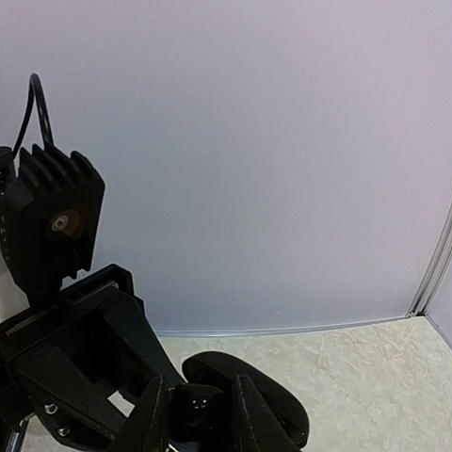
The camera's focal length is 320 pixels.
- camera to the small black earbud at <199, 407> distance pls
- It's about 8.2 centimetres away.
